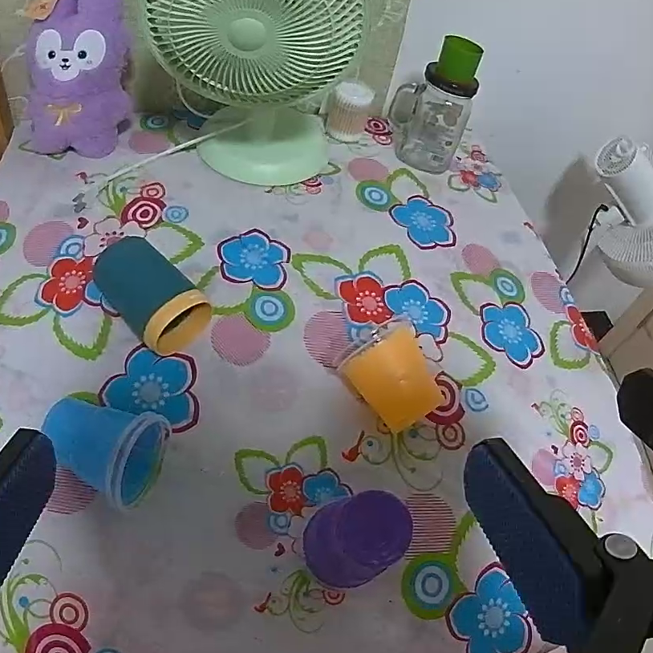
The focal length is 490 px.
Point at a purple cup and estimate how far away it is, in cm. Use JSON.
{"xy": [361, 534], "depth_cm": 27.6}
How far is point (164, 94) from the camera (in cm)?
66.0
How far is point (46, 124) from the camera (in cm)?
55.7
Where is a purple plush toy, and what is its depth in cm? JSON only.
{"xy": [75, 49], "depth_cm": 50.8}
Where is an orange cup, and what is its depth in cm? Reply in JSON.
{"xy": [387, 368], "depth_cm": 38.0}
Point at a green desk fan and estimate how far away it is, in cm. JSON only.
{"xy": [253, 10], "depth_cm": 37.5}
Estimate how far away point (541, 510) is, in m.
0.075
